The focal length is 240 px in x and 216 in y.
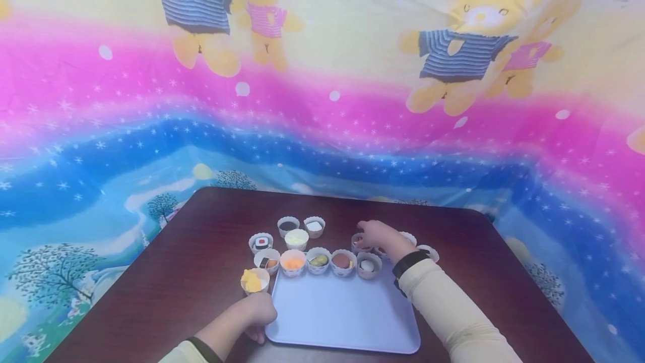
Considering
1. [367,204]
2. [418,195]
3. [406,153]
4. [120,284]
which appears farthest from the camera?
[367,204]

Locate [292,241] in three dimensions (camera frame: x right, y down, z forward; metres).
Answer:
(-0.077, 0.176, 0.626)

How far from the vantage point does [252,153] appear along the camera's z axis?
0.722 meters

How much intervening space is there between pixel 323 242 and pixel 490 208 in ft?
2.075

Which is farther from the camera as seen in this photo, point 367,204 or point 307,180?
point 367,204

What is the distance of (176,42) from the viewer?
55.3cm

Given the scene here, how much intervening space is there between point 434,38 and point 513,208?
0.595 m

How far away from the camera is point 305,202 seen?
0.873 meters

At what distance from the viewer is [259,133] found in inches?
27.56

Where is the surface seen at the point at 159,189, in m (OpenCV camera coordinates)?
(-0.465, 0.025, 0.680)

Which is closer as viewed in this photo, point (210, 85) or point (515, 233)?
point (210, 85)

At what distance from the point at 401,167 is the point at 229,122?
0.518m

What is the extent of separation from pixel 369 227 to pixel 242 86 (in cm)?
50.8

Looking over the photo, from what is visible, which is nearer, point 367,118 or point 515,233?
point 367,118

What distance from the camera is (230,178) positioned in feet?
2.702

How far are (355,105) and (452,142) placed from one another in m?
0.319

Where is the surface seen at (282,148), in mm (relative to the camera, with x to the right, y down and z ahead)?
(-123, -114, 739)

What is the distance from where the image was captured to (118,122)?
519 mm

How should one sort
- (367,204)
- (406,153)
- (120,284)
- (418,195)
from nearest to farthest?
(120,284), (406,153), (418,195), (367,204)

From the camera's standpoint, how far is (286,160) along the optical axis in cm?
76.7

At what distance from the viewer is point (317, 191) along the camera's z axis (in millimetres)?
830

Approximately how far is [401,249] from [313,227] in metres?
0.269

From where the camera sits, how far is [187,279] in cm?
54.1
